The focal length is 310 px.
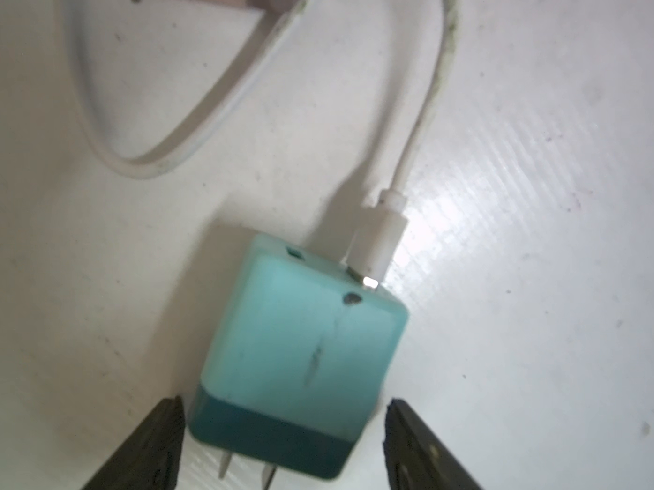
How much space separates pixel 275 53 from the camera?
0.255ft

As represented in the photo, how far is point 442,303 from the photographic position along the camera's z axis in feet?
0.339

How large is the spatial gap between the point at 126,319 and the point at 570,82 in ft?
0.458

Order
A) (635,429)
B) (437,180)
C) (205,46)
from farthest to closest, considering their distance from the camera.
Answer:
(635,429)
(437,180)
(205,46)

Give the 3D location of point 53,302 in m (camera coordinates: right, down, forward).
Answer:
(-0.077, 0.015, 0.079)

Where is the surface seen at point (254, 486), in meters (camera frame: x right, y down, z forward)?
(-0.025, 0.076, 0.105)

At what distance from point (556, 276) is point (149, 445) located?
124mm

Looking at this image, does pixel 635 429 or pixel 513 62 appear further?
pixel 635 429

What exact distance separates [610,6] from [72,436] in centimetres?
19.1

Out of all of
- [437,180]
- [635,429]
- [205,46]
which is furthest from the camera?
[635,429]

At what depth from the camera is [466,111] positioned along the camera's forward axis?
0.092m

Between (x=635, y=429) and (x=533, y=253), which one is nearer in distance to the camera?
(x=533, y=253)

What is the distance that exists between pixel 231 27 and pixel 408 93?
0.048m

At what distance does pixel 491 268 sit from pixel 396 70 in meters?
0.062

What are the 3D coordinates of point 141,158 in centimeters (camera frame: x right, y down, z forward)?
(-4.9, -2.1, 7.6)

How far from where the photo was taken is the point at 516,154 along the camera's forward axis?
0.098 m

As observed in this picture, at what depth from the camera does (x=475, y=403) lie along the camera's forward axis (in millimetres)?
115

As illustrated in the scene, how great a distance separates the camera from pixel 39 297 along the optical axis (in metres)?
0.077

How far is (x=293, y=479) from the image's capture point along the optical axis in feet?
0.352

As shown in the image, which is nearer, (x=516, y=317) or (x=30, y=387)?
(x=30, y=387)

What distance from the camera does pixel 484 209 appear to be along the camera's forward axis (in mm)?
99

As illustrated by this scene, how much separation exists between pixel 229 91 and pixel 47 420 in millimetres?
106

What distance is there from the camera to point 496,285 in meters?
0.106
